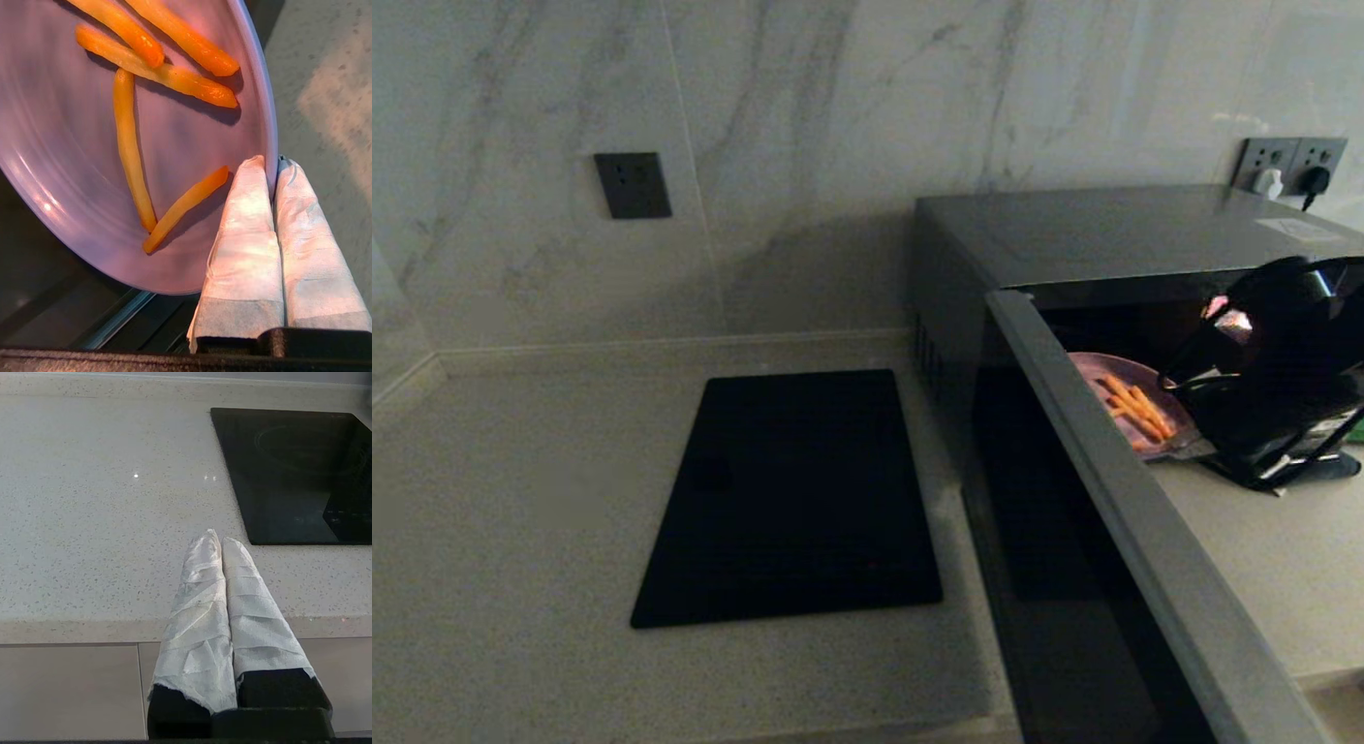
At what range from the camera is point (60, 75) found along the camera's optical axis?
0.216 m

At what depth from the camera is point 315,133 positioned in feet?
0.634

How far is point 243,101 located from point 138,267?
0.131 m

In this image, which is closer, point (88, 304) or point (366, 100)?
point (366, 100)

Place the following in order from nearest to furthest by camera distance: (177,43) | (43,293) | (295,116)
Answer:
(177,43), (295,116), (43,293)

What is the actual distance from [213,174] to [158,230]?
0.192 feet

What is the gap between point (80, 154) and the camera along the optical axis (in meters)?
0.239

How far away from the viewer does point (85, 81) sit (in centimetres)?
21.1

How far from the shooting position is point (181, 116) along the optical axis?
0.593ft

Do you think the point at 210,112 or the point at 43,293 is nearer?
the point at 210,112

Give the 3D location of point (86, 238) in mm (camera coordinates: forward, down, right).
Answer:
(239, 36, -66)

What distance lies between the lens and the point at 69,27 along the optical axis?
0.198 meters

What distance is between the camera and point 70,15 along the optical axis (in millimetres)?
198

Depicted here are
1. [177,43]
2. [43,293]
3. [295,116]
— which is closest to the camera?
[177,43]

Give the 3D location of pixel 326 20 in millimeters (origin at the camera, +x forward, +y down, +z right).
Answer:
(162, -85, 72)

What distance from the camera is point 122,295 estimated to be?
0.947ft

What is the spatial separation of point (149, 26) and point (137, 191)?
0.314 ft

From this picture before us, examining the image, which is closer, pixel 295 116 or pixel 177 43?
pixel 177 43

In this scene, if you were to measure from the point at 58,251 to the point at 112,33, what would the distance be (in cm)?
18.9

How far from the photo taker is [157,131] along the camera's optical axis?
0.197 metres

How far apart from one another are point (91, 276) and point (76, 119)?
135 millimetres

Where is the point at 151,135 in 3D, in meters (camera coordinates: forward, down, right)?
(0.201, -0.030, -0.019)

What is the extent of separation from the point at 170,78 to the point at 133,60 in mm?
26
